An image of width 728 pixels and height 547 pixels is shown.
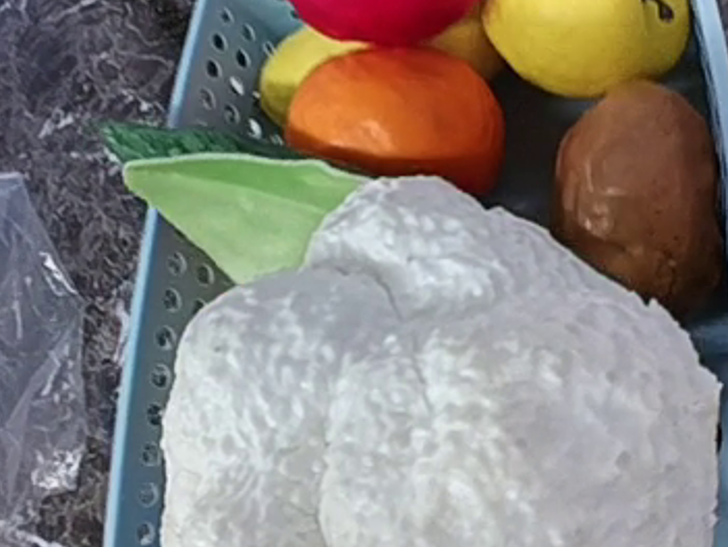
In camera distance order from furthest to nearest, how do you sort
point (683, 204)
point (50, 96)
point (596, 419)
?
point (50, 96) → point (683, 204) → point (596, 419)

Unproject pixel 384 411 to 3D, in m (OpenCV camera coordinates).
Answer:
(0.002, 0.014, 0.070)

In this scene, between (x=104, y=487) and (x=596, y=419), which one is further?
(x=104, y=487)

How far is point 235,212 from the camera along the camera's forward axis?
0.206m

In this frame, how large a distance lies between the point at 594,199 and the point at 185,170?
0.398 ft

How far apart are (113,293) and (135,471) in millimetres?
182

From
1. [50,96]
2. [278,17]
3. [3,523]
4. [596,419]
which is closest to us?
[596,419]

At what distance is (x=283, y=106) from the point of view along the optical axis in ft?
0.976

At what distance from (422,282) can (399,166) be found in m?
0.155

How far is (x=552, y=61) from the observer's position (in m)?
0.230

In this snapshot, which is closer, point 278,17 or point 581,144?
point 581,144

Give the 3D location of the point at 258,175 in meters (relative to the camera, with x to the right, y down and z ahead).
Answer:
(-0.029, -0.027, 0.194)

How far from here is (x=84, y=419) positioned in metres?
0.380

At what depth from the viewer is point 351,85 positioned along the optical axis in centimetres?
24.0

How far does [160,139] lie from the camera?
248 mm

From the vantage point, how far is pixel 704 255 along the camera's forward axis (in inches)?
7.56

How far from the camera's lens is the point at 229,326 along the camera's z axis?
0.081 meters

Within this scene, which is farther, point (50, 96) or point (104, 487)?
point (50, 96)

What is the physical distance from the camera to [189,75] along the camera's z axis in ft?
0.936

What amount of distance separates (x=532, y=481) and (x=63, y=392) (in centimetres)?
37.0

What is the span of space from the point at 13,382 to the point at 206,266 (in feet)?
0.540

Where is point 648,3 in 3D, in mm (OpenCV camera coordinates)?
(96, -91, 215)

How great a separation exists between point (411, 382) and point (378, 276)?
21 mm
